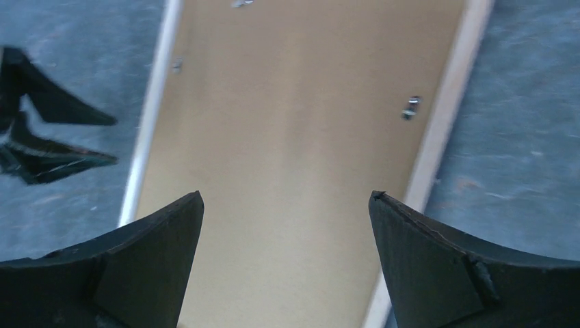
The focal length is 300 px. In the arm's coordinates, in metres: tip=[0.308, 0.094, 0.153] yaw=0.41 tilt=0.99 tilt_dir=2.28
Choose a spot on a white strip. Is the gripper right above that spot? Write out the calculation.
White strip: pixel (133, 181)
Going straight down, the gripper lands at: (349, 188)
Gap right in the image ~ -0.275 m
Gap up in the image ~ 0.005 m
Image right, in the arm's axes = (cos(yaw), sin(yaw)) = (cos(0.41), sin(0.41)) = (0.917, 0.399)
Image up, in the arm's axes = (-sin(yaw), cos(yaw)) = (-0.399, 0.917)
Move = gap right * image right + gap up * image up = -0.275 * (0.917, 0.399) + 0.005 * (-0.399, 0.917) = (-0.254, -0.105) m
New position = tip + move = (0.308, 0.094) + (-0.254, -0.105) = (0.054, -0.011) m
Distance to move = sqrt((-0.254)**2 + (-0.105)**2) = 0.275 m
Lined up (within 0.02 m)? 0.275 >= 0.02, so no
